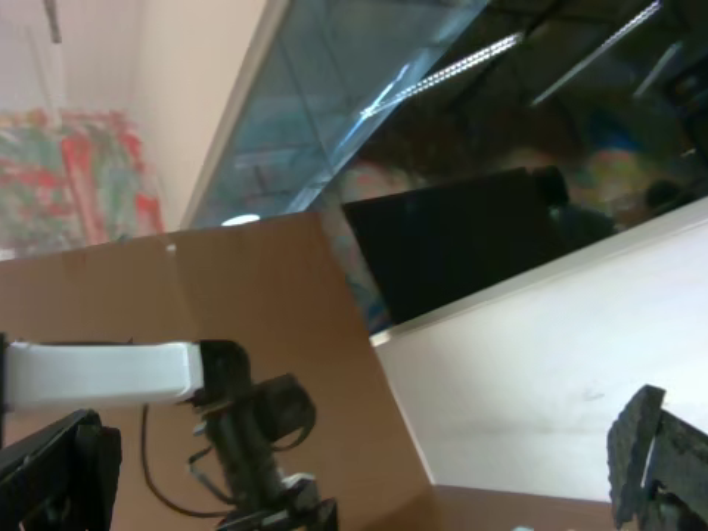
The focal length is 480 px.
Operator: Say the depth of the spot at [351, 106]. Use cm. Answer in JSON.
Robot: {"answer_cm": 277.3}
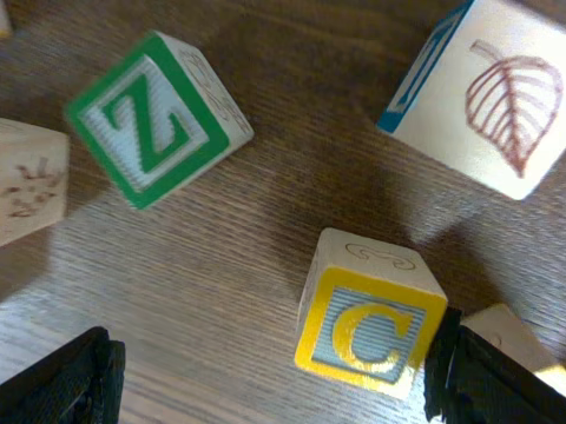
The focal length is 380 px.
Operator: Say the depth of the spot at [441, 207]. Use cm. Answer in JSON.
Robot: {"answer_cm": 11.5}
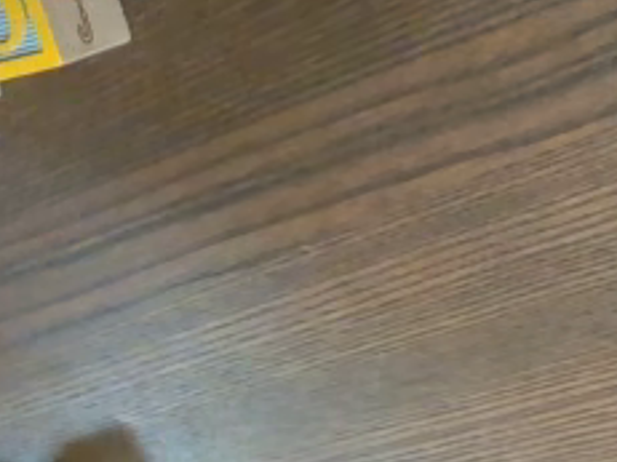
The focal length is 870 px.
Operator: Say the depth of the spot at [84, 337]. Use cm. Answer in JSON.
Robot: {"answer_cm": 28.7}
